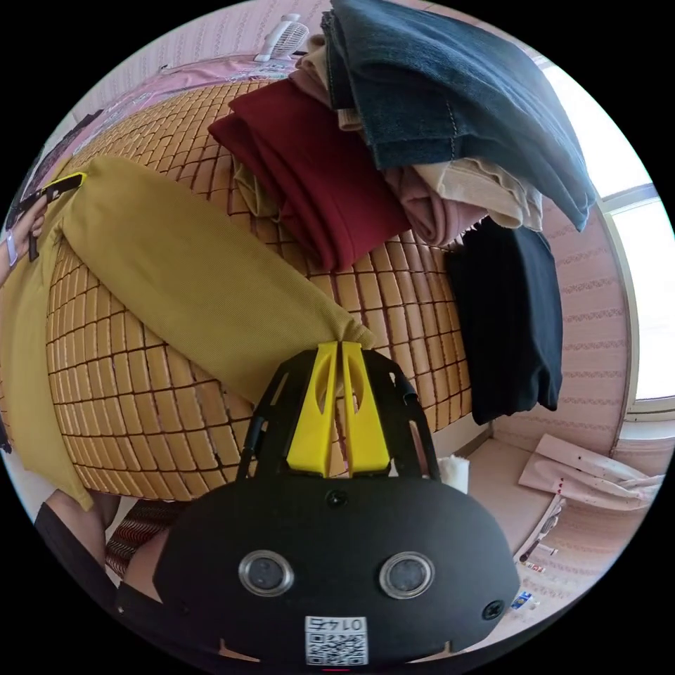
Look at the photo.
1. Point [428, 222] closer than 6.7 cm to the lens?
no
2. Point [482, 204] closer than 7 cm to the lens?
no
